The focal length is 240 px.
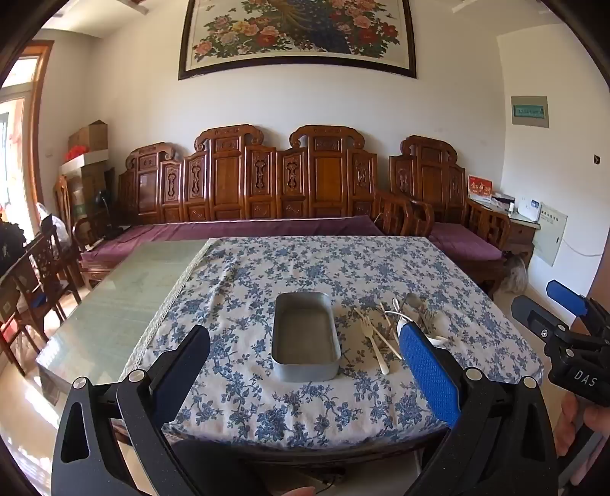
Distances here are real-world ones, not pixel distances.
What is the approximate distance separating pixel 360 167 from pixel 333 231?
560mm

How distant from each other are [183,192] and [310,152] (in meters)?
0.972

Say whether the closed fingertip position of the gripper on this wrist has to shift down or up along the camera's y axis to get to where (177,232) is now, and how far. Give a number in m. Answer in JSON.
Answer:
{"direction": "up", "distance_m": 0.208}

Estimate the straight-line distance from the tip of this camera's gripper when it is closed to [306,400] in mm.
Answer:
301

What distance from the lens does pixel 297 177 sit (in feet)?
5.032

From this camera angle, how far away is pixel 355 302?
59.3 centimetres

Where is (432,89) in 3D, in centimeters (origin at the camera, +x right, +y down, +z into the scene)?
(100.7, -133.6, 127.8)

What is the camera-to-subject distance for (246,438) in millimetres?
277

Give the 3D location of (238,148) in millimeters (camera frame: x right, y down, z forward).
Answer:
(-460, -779, 1466)

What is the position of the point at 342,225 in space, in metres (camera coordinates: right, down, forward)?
(0.235, -0.209, 1.422)

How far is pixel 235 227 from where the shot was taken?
141.3 cm

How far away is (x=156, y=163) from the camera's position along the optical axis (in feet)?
4.795

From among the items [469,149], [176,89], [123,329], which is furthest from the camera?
[469,149]

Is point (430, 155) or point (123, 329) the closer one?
point (123, 329)

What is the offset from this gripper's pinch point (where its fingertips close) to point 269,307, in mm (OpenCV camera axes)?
(-88, 85, 447)

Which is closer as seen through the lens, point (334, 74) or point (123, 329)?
point (123, 329)

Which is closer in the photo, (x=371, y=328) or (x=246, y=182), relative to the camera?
(x=371, y=328)

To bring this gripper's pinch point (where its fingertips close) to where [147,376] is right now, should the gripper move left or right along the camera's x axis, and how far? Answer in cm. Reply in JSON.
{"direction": "left", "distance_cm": 5.8}

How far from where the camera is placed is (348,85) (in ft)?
4.316

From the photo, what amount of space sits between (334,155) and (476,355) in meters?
1.452

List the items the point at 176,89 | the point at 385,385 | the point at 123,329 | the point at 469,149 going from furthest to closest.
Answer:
the point at 469,149 > the point at 176,89 > the point at 123,329 > the point at 385,385

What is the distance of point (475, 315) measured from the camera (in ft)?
1.691

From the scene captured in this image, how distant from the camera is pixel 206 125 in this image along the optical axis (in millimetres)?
1415

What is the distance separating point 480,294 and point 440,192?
124.4cm

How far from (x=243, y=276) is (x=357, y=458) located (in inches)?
22.72

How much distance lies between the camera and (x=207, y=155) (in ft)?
4.833

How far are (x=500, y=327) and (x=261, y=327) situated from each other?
0.639 metres
